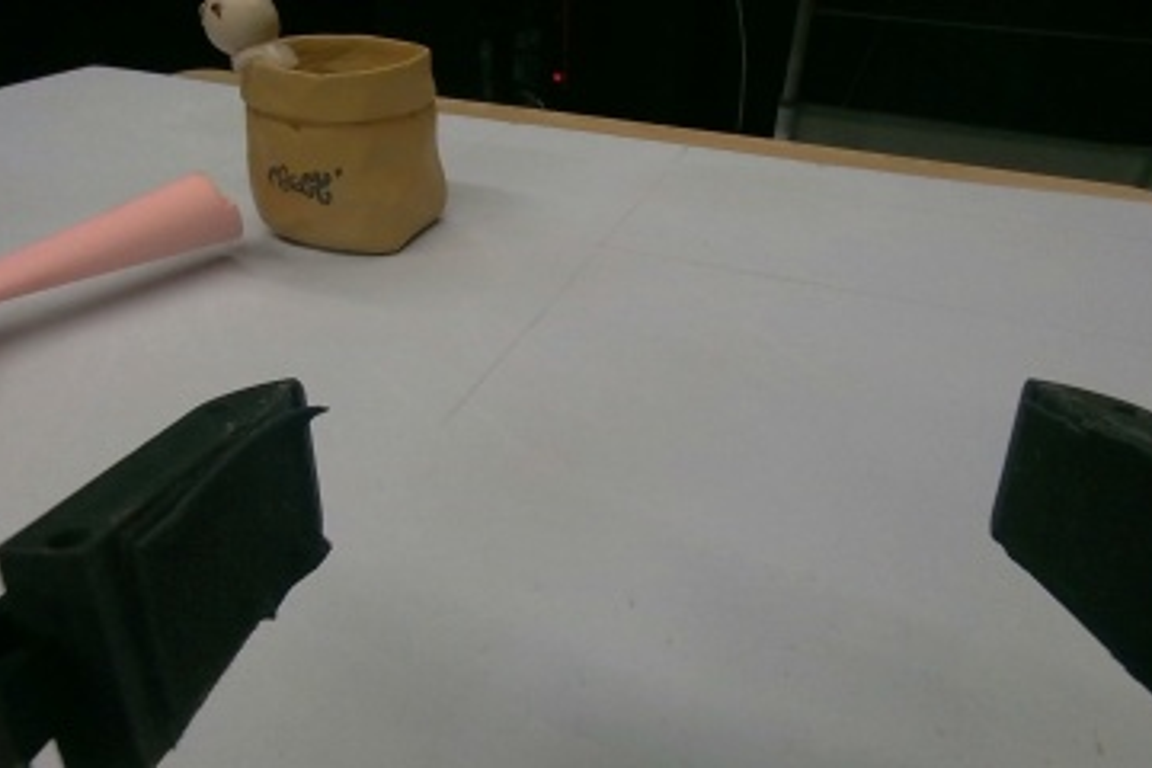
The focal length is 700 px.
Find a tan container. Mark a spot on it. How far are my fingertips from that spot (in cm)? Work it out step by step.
Where the fingertips would meet: pixel (652, 424), depth ≈ 11.2 cm
Tan container: pixel (340, 113), depth ≈ 26.8 cm
Ahead = object depth − fingertip depth = 26.8 − 11.2 = 15.6 cm
Right of the fingertips ≈ -10.8 cm
Down from the fingertips ≈ -11.1 cm
Total distance = √(ahead² + right² + down²) = √(15.6² + (-10.8)² + (-11.1)²) = 22.0 cm
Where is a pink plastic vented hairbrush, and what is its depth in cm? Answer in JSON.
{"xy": [180, 219], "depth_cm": 27.2}
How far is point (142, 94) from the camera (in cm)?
50.5
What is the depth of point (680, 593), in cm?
16.6
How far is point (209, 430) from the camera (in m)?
0.073
